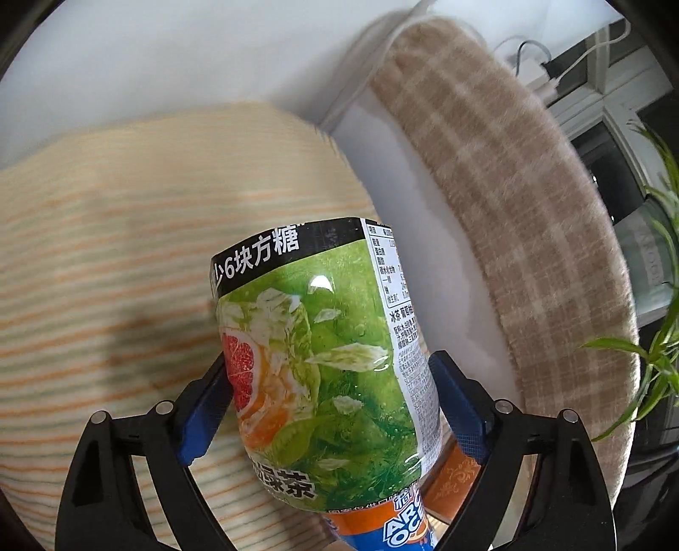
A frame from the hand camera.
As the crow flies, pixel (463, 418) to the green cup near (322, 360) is 54 millimeters.
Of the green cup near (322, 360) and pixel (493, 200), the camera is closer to the green cup near (322, 360).
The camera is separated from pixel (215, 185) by 172 millimeters.
